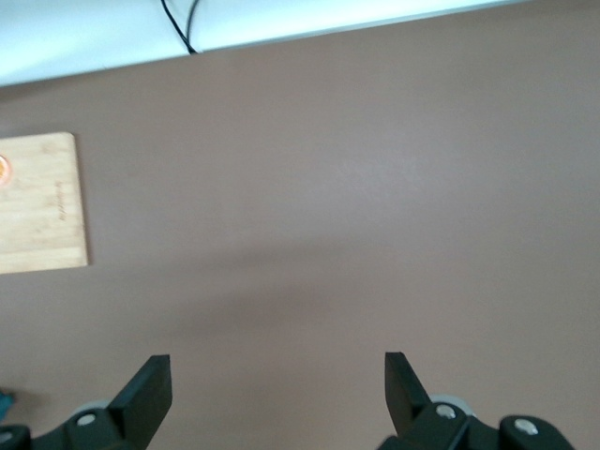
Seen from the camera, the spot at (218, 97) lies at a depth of 62.5 cm.
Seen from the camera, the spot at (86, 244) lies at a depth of 65.0 cm.
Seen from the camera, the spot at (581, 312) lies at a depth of 59.5 cm.
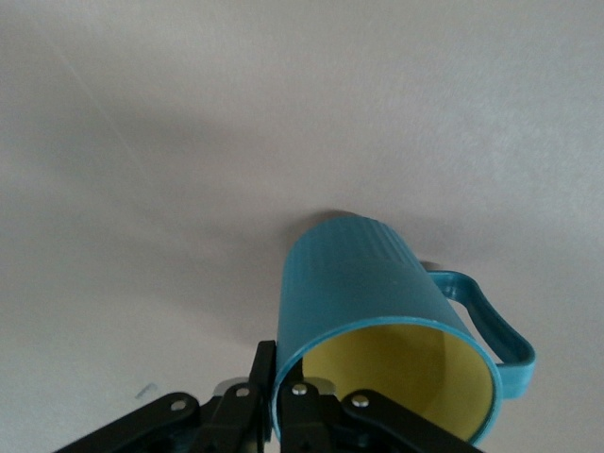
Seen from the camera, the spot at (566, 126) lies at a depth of 19.7 cm.
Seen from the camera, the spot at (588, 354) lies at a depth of 23.2 cm.
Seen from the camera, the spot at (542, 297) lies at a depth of 22.5 cm.
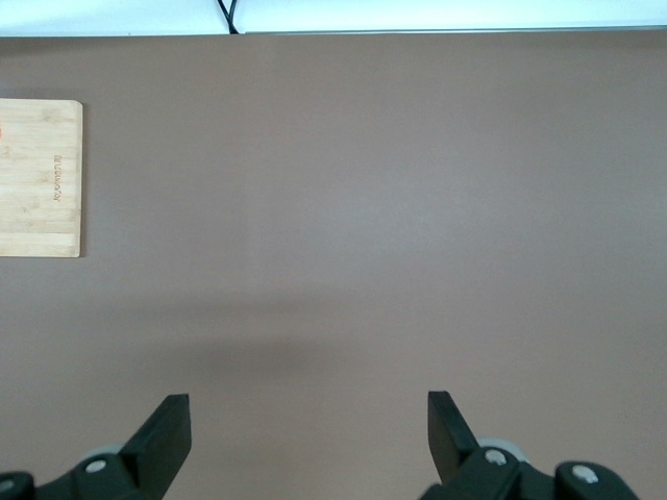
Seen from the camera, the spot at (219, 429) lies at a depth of 62.3 cm.
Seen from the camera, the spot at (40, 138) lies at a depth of 60.7 cm.
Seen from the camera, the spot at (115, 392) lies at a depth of 62.3 cm.
